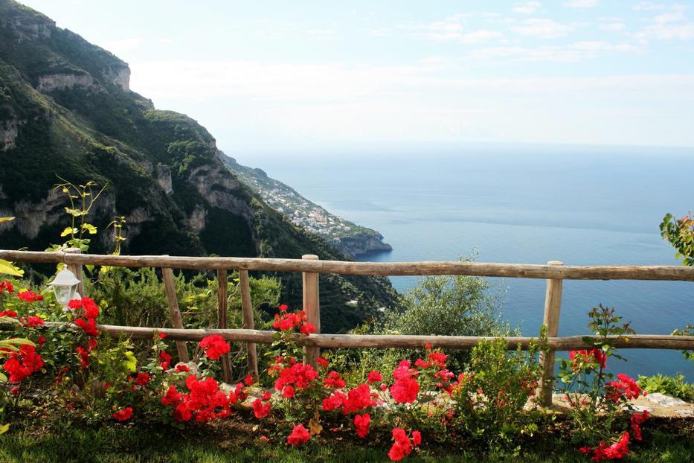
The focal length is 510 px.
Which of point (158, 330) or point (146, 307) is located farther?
point (146, 307)

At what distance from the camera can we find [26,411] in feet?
12.9

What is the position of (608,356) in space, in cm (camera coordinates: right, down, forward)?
(199, 95, 389)

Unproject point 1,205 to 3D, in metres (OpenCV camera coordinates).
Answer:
(-38.01, -2.82, 56.71)

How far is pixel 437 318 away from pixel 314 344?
6818mm

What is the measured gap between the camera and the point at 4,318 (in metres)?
3.04

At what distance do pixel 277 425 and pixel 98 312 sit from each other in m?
1.69

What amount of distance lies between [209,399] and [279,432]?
567mm

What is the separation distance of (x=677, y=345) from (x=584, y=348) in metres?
0.79

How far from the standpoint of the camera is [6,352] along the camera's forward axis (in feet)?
7.81

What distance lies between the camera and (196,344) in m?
5.55

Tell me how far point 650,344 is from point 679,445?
76 centimetres

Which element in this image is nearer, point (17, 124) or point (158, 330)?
point (158, 330)

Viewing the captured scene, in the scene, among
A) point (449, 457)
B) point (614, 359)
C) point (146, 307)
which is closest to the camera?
point (449, 457)

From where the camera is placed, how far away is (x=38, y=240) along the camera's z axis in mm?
56780

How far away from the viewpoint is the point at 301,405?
386 cm

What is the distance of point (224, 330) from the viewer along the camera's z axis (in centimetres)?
437

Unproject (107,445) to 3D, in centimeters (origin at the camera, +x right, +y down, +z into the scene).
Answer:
(-163, 146, 351)

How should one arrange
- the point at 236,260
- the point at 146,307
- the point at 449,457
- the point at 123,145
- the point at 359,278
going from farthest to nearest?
the point at 123,145 > the point at 359,278 > the point at 146,307 > the point at 236,260 > the point at 449,457

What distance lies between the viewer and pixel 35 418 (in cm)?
382

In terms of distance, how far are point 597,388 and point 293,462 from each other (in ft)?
7.43

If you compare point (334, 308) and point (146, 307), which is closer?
point (146, 307)

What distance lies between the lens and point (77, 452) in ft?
11.2
